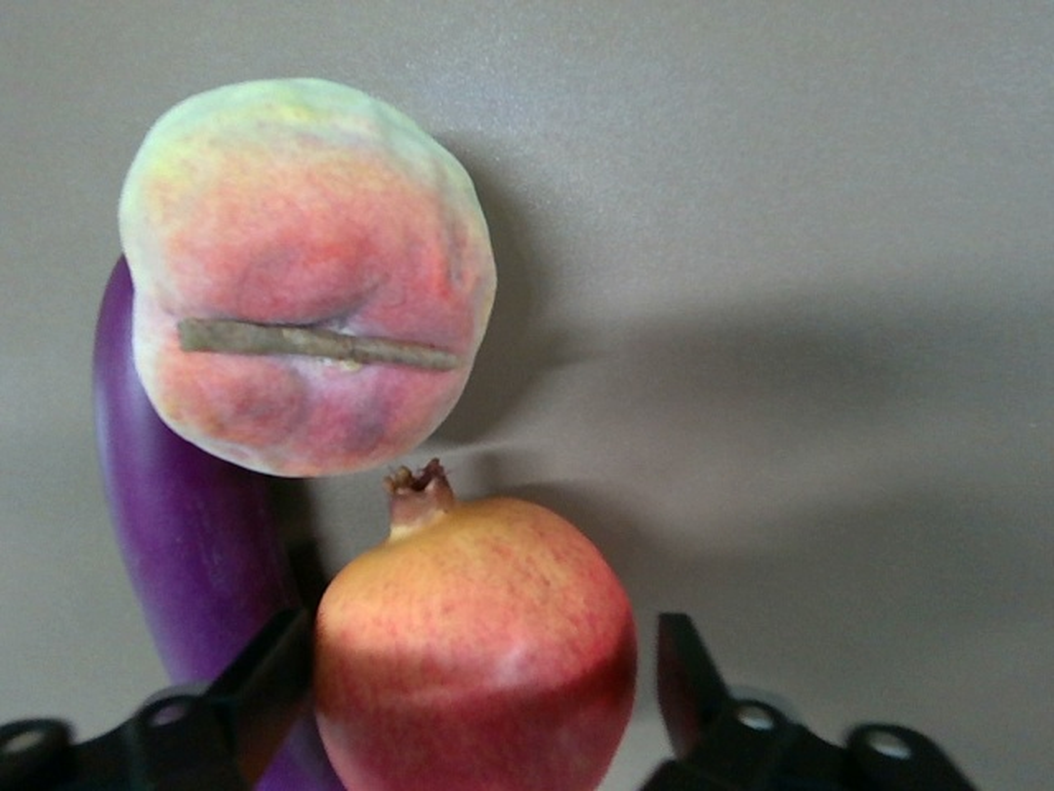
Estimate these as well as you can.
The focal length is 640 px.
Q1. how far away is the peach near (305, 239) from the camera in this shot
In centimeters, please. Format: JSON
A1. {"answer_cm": 10.7}

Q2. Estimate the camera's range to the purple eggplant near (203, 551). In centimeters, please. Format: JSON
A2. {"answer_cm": 15.9}

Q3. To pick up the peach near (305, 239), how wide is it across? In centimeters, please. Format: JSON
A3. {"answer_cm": 6.5}

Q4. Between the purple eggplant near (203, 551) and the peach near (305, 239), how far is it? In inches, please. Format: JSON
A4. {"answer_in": 3.7}

